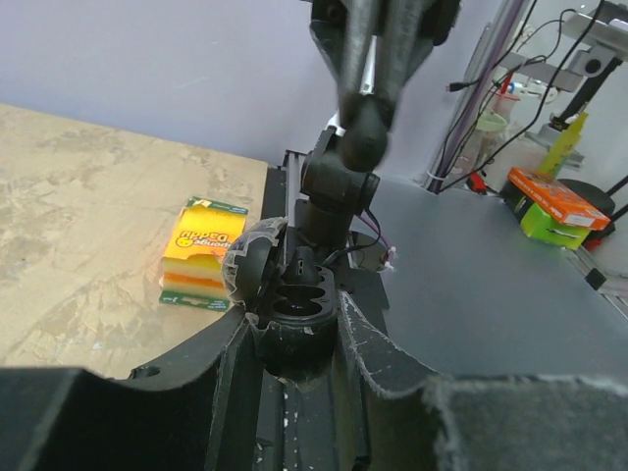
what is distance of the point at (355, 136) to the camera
About 11.1 centimeters from the camera.
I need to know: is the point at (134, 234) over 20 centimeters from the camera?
yes
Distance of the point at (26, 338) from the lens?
Somewhere near 31.1 centimeters.
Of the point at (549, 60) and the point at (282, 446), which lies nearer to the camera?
That's the point at (282, 446).
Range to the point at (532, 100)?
It's about 83.3 centimeters away.
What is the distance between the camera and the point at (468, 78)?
About 67.3 centimeters from the camera.
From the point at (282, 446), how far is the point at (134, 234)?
It comes to 29.7 centimeters.
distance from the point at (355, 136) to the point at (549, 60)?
It's about 76.4 centimeters.
